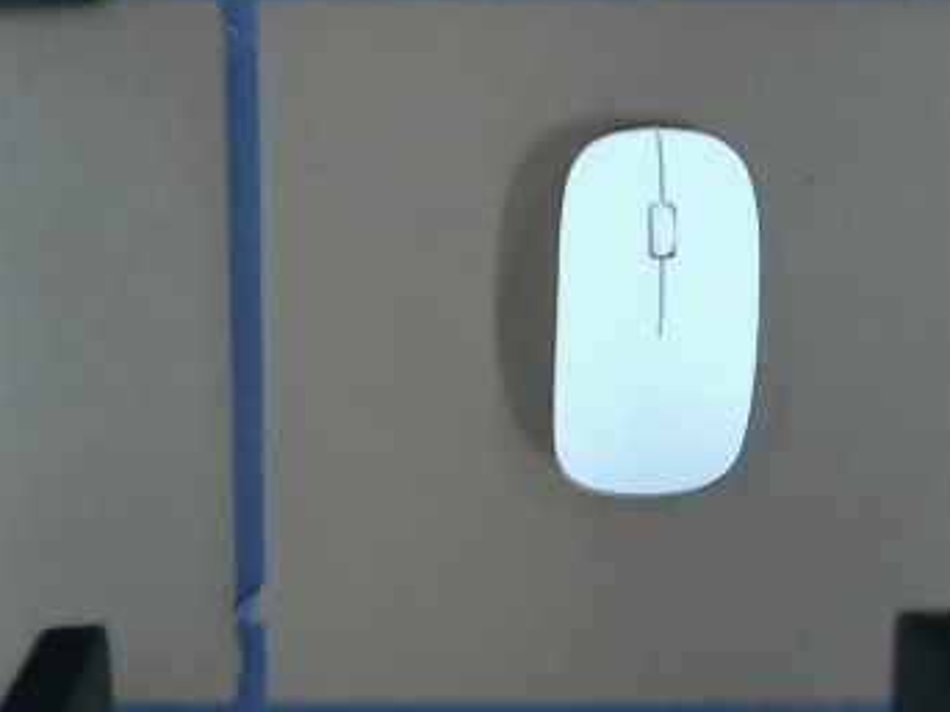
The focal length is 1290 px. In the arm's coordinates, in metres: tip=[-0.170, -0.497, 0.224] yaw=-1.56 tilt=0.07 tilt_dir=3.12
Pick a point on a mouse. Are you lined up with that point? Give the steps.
Mouse: at (660, 225)
Spot straight below the gripper: (445, 255)
Error right in the image ≈ 0.059 m
Error up in the image ≈ 0.011 m
Image right, in the arm's axes = (cos(yaw), sin(yaw)) = (cos(-1.56), sin(-1.56)) = (0.011, -1.000)
Image up, in the arm's axes = (-sin(yaw), cos(yaw)) = (1.000, 0.011)
Move = error right × image right + error up × image up = 0.059 × (0.011, -1.000) + 0.011 × (1.000, 0.011) = (0.012, -0.059) m
New position = tip + move = (-0.170, -0.497) + (0.012, -0.059) = (-0.158, -0.556) m
Distance to move = √(0.012² + (-0.059)²) = 0.060 m
Lined up (within 0.02 m)? 0.060 ≥ 0.02, so no
